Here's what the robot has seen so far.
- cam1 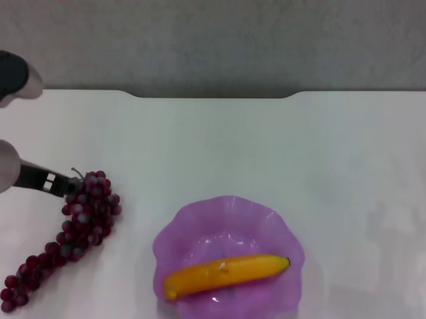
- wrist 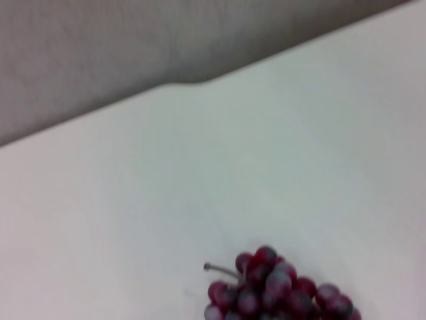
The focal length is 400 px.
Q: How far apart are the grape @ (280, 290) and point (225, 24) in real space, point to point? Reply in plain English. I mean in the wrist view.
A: Taking depth into account, the grape @ (280, 290) and point (225, 24) are 30.8 centimeters apart.
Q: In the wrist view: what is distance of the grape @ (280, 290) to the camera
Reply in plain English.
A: The estimated depth of the grape @ (280, 290) from the camera is 28.0 centimeters.
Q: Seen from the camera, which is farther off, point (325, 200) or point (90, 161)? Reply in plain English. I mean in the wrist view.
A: Out of point (325, 200) and point (90, 161), the one further from the camera is point (90, 161).
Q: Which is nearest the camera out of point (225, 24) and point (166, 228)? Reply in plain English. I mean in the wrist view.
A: In the depth comparison of point (225, 24) and point (166, 228), the closer one is point (166, 228).
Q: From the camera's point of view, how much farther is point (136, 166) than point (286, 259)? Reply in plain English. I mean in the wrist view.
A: The distance from the camera to point (136, 166) exceeds that to point (286, 259) by 8.2 centimeters.
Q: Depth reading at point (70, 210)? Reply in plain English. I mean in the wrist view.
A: Point (70, 210) sits 41.0 centimeters from the camera.
